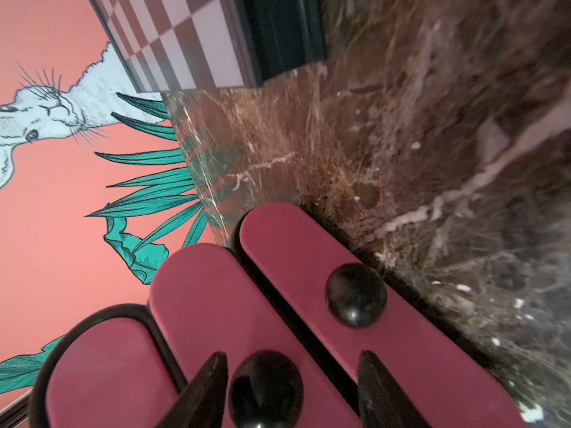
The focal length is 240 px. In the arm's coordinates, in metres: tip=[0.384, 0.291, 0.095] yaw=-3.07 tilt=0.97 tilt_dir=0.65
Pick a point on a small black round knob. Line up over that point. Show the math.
Small black round knob: pixel (354, 291)
Spot straight below the gripper: (291, 362)
Gap right in the picture: about -0.003 m
Gap up in the picture: about -0.005 m (measured parallel to the ground, though from here the point appears above the landing spot)
Picture right, in the arm's axes = (cos(yaw), sin(yaw)) = (cos(-3.07), sin(-3.07)) = (-0.997, -0.072)
Picture up, in the arm's axes = (-sin(yaw), cos(yaw)) = (0.072, -0.997)
Move = gap right * picture right + gap up * picture up = -0.003 * (-0.997, -0.072) + (-0.005) * (0.072, -0.997) = (0.003, 0.005) m
New position = tip + move = (0.384, 0.291) + (0.003, 0.005) = (0.387, 0.296) m
Length of the move = sqrt(0.003^2 + 0.005^2) = 0.006 m
Lined up before the move (within 0.02 m)? 0.006 < 0.02, so yes
